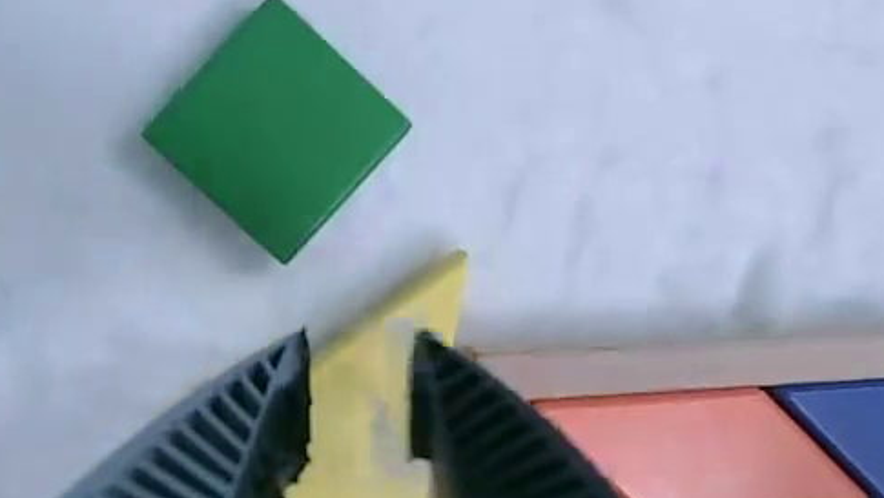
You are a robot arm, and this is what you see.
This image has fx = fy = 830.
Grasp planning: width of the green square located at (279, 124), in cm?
3.5 cm

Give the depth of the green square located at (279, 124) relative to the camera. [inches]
5.8 in

